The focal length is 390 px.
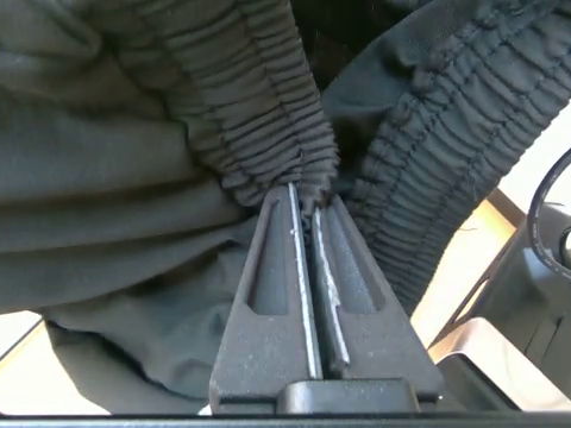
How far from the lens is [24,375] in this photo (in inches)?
37.35

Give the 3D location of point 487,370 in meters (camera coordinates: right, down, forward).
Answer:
(0.210, 0.163, 0.407)

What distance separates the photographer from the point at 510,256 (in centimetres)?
46.5

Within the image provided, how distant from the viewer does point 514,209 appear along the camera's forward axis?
60.13 inches

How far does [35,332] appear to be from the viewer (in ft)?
3.210

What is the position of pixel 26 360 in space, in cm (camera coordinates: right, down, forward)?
(-66.6, 37.8, 95.8)

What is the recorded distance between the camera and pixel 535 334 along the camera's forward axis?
1.427 feet

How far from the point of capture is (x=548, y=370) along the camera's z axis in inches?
16.70

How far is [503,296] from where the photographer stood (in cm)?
44.4

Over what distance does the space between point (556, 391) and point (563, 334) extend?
6.6 centimetres

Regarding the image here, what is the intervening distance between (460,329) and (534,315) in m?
0.092

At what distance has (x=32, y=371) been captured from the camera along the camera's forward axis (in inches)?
37.67

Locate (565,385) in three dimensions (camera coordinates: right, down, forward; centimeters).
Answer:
(30.2, 18.6, 42.3)

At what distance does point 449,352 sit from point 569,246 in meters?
0.192

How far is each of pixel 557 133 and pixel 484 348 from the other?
3.625 feet

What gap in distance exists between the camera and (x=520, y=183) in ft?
4.695

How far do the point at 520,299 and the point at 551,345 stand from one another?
5.8cm
